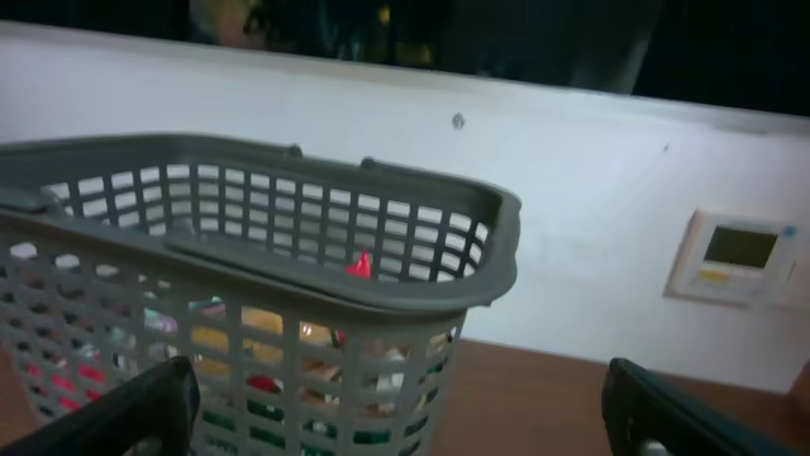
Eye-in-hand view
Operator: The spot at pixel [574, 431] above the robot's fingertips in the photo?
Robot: no
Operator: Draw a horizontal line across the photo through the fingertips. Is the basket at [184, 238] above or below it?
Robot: above
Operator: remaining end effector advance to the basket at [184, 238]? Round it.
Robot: 11 centimeters
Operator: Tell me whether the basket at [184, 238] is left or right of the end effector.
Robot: left
